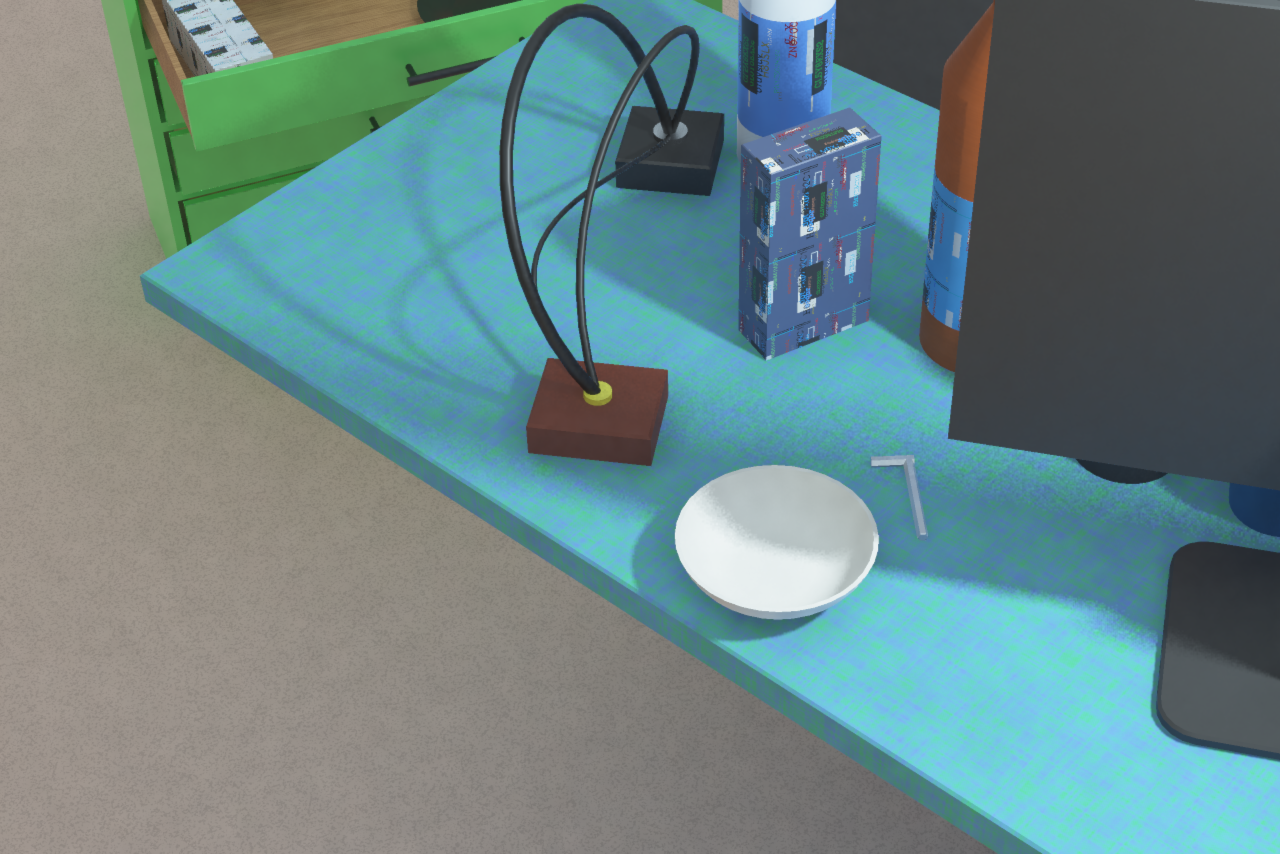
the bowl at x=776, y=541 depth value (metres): 1.42
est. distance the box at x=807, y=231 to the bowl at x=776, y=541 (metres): 0.23
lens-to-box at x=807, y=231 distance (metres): 1.50
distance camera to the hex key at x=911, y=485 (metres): 1.45
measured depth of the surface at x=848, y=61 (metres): 2.10
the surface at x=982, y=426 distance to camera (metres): 1.27
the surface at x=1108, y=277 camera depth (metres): 1.17
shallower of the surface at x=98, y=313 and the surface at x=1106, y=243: surface at x=1106, y=243
